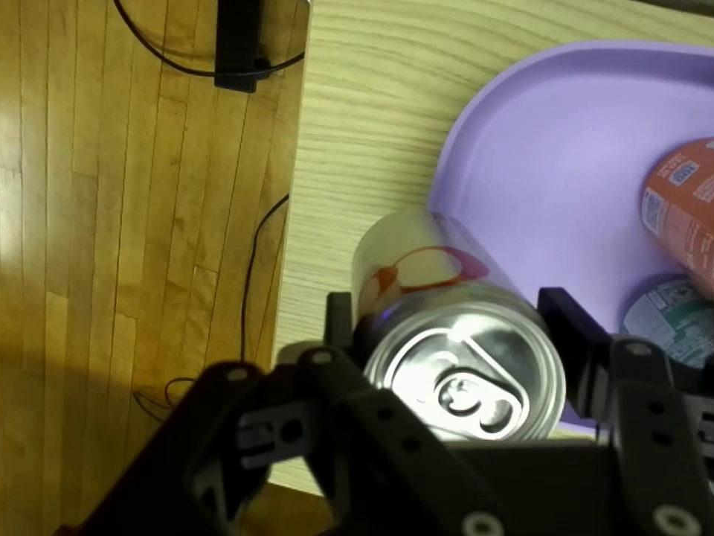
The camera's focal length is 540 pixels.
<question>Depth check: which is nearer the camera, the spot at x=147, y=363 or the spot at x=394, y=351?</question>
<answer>The spot at x=394, y=351 sits closer.</answer>
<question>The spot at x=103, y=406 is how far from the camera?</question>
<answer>Around 1.40 m.</answer>
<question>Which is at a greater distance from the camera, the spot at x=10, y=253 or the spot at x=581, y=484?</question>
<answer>The spot at x=10, y=253 is the farther one.</answer>
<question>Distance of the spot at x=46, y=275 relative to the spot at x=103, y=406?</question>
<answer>Somewhere around 0.37 m.</answer>
